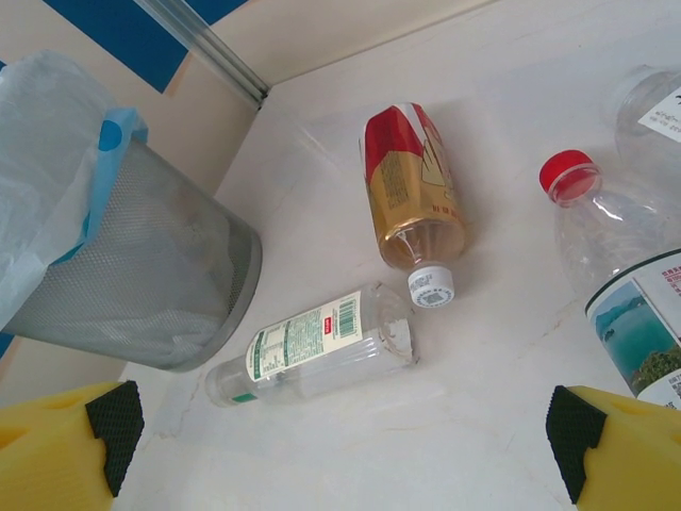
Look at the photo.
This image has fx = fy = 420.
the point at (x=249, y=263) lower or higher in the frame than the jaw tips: Higher.
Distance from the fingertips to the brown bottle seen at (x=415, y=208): 221 millimeters.
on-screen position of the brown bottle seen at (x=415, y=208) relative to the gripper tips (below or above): Above.
